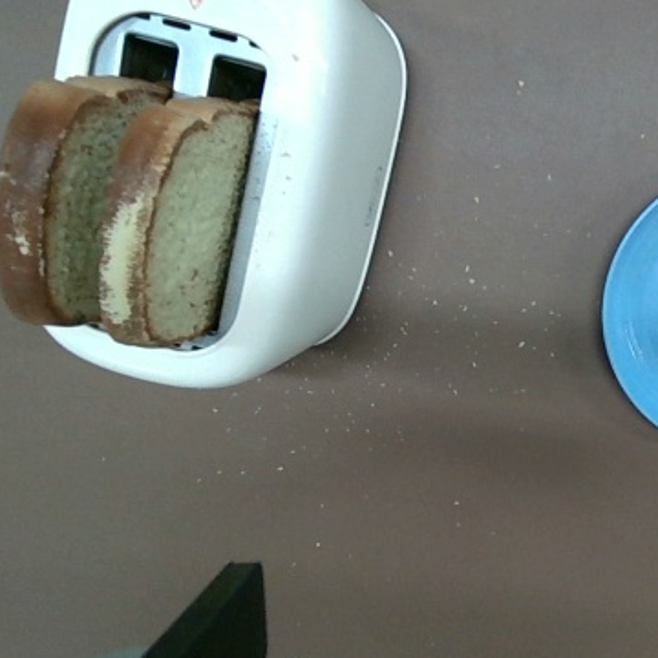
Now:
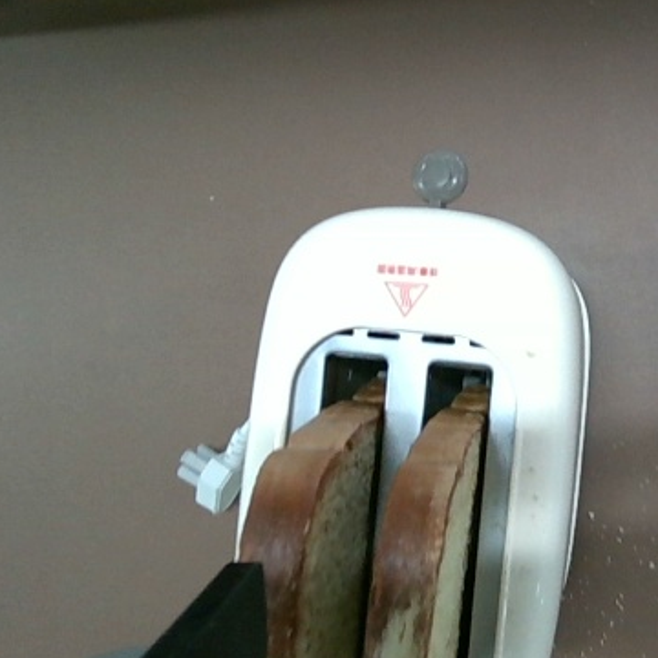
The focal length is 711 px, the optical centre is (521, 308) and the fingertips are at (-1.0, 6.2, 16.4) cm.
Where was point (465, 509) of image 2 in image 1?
[221, 171]
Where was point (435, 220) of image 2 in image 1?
out of view
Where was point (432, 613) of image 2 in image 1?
[156, 214]
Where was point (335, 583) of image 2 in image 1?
[98, 203]
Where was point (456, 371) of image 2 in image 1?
[239, 69]
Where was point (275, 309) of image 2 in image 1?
out of view
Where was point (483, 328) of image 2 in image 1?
[261, 30]
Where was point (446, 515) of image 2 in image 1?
[177, 145]
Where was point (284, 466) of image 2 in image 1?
[50, 88]
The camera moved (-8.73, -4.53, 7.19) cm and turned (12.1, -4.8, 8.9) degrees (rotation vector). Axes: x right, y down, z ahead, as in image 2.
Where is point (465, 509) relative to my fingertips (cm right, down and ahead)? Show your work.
Match in image 1: (221, 171)
Lens distortion: small
Corrected for the turn = (221, 171) rotated by (-12.1, 4.8, -8.9) degrees = (287, 365)
Parallax in x = 287 - 465 = -178 px
Pixels from centre = 287 - 521 = -234 px
Depth = (focal length * move right - pixels from centre * move ahead) / parallax = (711 * (-8.73) - (-234) * 7.19) / (-178) = (-6207.03 - (-1682.46)) / (-178) = -4524.57 / (-178) = 25.4 cm
Right of the camera = (x - centre x) * depth / focal length = (465 - 521) * 25.4 / 711 = -2.0 cm
Down from the camera = (y - centre y) * depth / focal length = (509 - 308) * 25.4 / 711 = 7.2 cm
From the fingertips = (right, down, depth) - fingertips = (-2.0, 7.2, 25.4) - (-1.0, 6.2, 16.4) = (-1.0, 1.0, 9.0) cm
Would the fingertips close on that exact spot? no
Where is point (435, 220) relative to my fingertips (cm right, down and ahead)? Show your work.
Match in image 1: out of view, so can't triangulate
Estimated depth: about 27.9 cm
Right of the camera = (x - centre x) * depth / focal length = (435 - 521) * 27.9 / 711 = -3.4 cm
Down from the camera = (y - centre y) * depth / focal length = (220 - 308) * 27.9 / 711 = -3.5 cm
From the fingertips = (right, down, depth) - fingertips = (-3.4, -3.5, 27.9) - (-1.0, 6.2, 16.4) = (-2.4, -9.7, 11.5) cm
Would the fingertips close on that exact spot? no
